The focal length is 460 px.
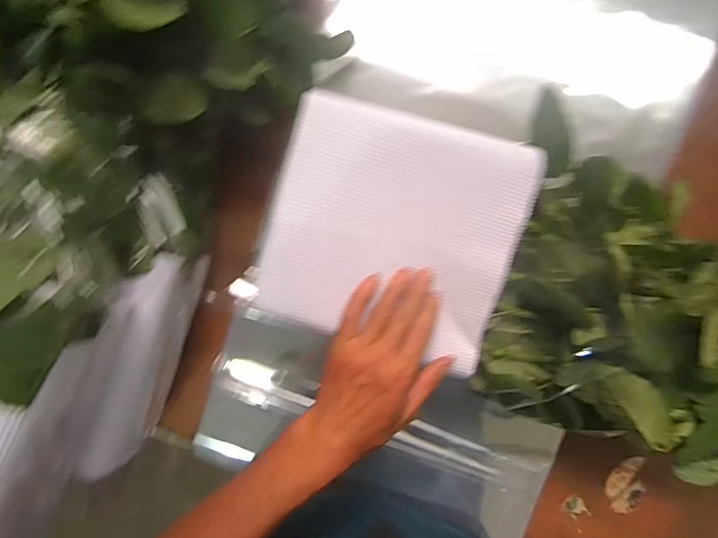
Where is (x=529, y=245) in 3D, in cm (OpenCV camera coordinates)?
(15.2, -2.1, 41.2)

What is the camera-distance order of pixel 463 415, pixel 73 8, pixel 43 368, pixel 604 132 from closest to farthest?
pixel 43 368 → pixel 73 8 → pixel 604 132 → pixel 463 415

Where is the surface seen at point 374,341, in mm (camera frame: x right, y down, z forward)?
(13, 60, 384)

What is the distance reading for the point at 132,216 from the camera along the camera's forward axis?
401 mm

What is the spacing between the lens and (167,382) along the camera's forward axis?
0.523 meters

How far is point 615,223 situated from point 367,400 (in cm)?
26.5

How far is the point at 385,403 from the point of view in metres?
0.369

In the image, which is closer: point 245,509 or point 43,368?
point 43,368

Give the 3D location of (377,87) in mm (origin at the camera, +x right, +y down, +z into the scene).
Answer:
(22, -212, 538)

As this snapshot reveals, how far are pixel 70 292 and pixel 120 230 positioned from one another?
0.106 meters

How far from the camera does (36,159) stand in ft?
1.065

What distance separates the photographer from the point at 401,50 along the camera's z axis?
604mm

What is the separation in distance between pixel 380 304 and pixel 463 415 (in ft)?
1.808

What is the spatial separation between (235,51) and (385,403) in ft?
1.121

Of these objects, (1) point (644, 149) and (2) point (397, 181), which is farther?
(1) point (644, 149)

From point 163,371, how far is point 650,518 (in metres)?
0.592

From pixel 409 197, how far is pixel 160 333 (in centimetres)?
26.9

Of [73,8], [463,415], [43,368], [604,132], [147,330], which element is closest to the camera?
[43,368]

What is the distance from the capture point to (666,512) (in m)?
0.550

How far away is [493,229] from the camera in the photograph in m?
0.408

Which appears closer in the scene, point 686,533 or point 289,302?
point 289,302

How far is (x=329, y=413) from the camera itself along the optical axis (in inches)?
14.67

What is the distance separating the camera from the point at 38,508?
34.0cm
